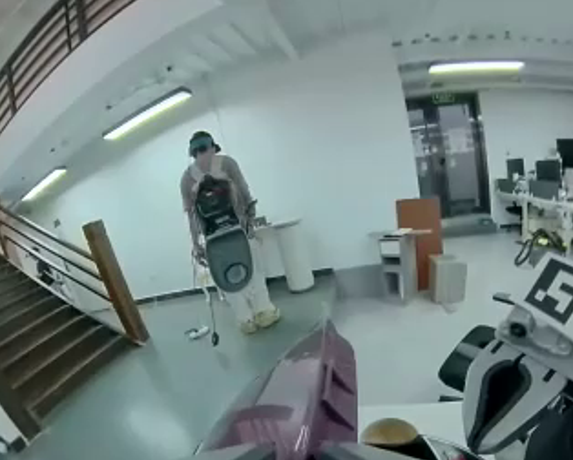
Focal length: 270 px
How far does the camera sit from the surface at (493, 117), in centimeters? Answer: About 455 centimeters.
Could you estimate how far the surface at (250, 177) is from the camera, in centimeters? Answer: About 322 centimeters.
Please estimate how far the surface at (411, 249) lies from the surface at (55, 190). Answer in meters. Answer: About 5.31 meters.
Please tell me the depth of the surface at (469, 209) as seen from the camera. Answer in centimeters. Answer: About 503 centimeters.
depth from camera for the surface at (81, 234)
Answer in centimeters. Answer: About 398 centimeters.
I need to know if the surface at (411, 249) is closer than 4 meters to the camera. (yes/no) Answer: Yes.
